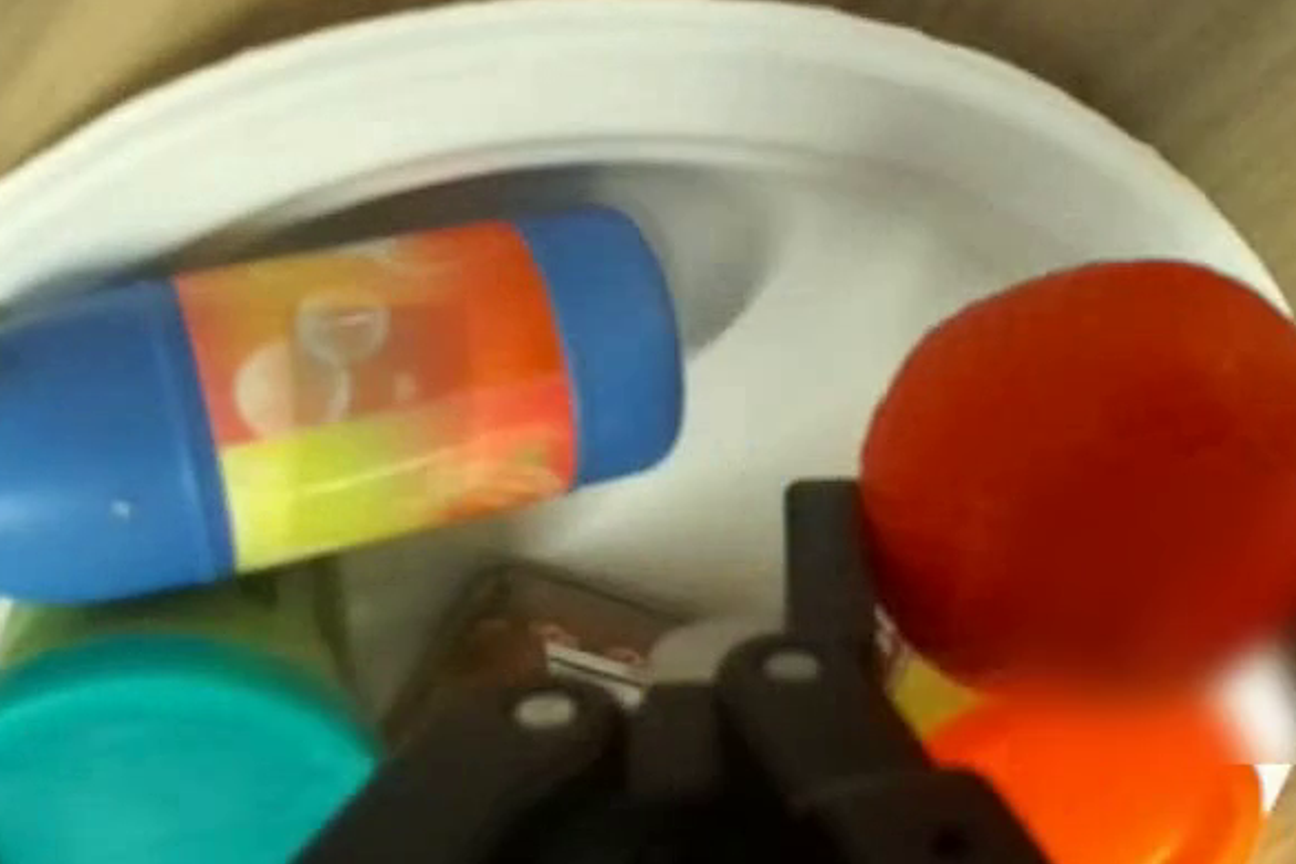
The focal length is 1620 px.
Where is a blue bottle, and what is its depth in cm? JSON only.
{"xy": [118, 443], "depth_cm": 16.2}
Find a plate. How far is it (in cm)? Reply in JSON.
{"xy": [604, 74], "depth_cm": 17.1}
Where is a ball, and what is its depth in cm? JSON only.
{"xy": [1104, 473], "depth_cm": 14.8}
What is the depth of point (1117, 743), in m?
0.195
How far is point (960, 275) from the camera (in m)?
0.213
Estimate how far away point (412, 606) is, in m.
0.232
